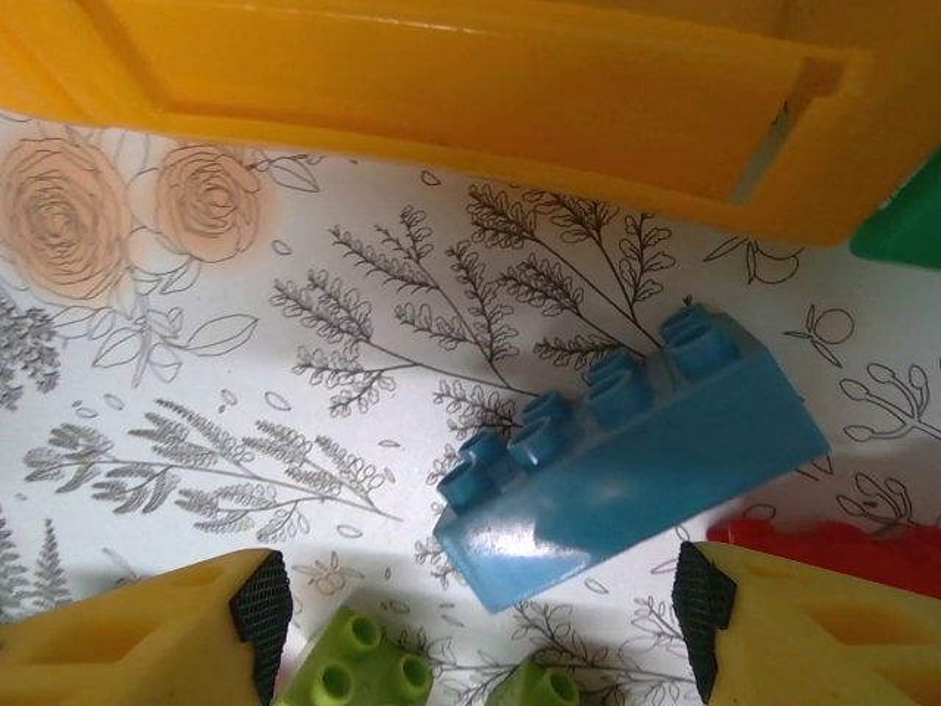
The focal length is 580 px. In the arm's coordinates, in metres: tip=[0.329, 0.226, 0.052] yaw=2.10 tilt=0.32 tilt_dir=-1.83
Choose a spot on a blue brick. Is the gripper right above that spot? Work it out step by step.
Blue brick: at (632, 456)
Spot straight below the gripper: (500, 522)
Gap right in the picture: about 0.023 m
Gap up in the picture: about 0.016 m
Picture right, in the arm's axes = (cos(yaw), sin(yaw)) = (cos(2.10), sin(2.10)) = (-0.505, 0.863)
Picture up, in the arm's axes = (-sin(yaw), cos(yaw)) = (-0.863, -0.505)
Move = gap right * picture right + gap up * picture up = 0.023 * (-0.505, 0.863) + 0.016 * (-0.863, -0.505) = (-0.025, 0.012) m
New position = tip + move = (0.329, 0.226) + (-0.025, 0.012) = (0.304, 0.238) m
Length of the move = sqrt((-0.025)^2 + 0.012^2) = 0.028 m
Lined up (within 0.02 m)? 0.028 >= 0.02, so no
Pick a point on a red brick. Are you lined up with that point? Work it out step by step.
Red brick: at (824, 537)
Spot straight below the gripper: (500, 522)
Gap right in the picture: about 0.064 m
Gap up in the picture: about -0.008 m
Picture right, in the arm's axes = (cos(yaw), sin(yaw)) = (cos(2.10), sin(2.10)) = (-0.505, 0.863)
Picture up, in the arm's axes = (-sin(yaw), cos(yaw)) = (-0.863, -0.505)
Move = gap right * picture right + gap up * picture up = 0.064 * (-0.505, 0.863) + (-0.008) * (-0.863, -0.505) = (-0.025, 0.059) m
New position = tip + move = (0.329, 0.226) + (-0.025, 0.059) = (0.304, 0.285) m
Length of the move = sqrt((-0.025)^2 + 0.059^2) = 0.064 m
Lined up (within 0.02 m)? 0.064 >= 0.02, so no
